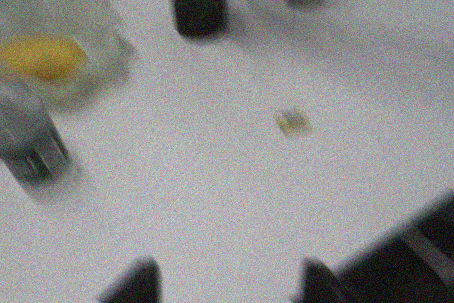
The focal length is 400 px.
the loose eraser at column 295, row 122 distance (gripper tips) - 0.371 m
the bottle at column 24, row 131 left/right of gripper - Left
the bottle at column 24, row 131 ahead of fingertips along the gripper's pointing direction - 0.251 m
